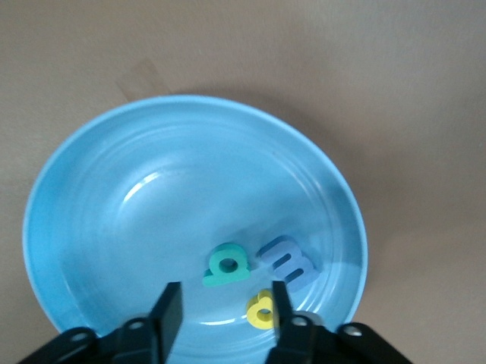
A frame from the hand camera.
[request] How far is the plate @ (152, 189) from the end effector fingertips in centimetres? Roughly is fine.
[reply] It measures 8 cm.
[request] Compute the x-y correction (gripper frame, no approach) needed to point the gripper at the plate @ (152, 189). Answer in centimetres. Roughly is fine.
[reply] You'd move 5 cm to the left and 6 cm up.
